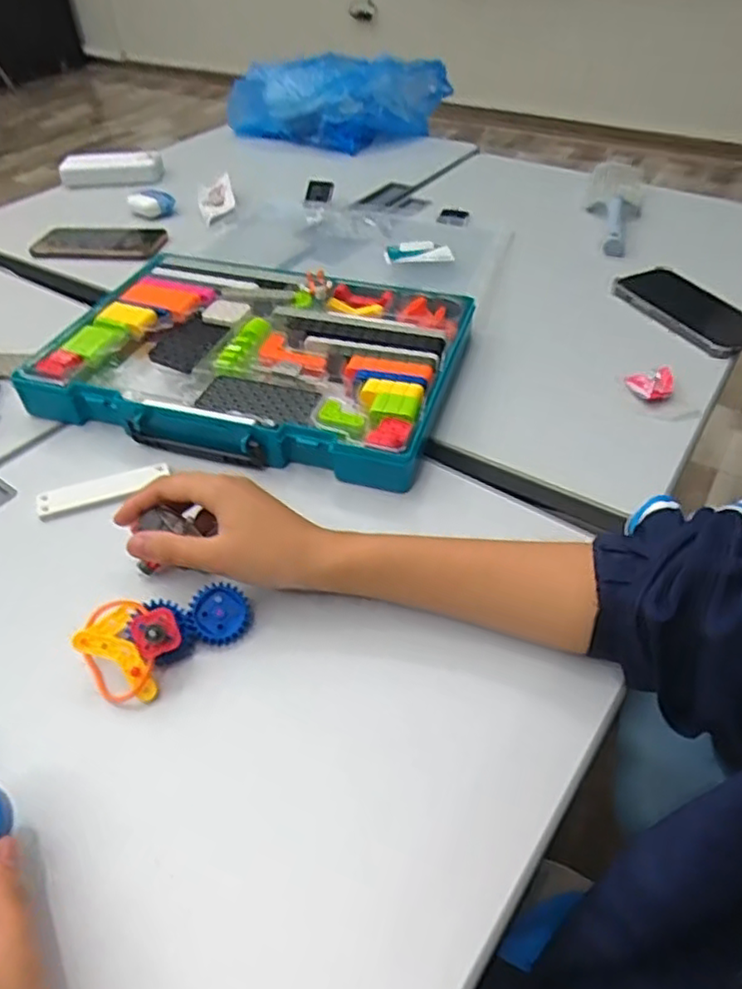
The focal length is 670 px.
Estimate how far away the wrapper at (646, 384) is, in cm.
61.1
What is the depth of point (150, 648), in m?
0.39
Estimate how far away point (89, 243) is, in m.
0.85
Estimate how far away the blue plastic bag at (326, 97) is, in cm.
113.5
